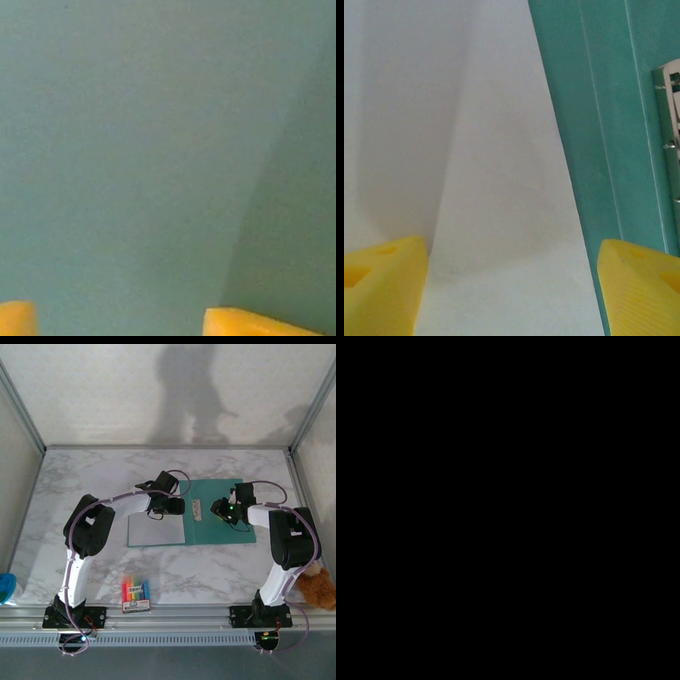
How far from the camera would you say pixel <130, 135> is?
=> 0.100 m
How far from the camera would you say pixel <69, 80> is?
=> 0.104 m
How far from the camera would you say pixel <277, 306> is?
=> 0.091 m
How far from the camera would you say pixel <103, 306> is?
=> 0.109 m
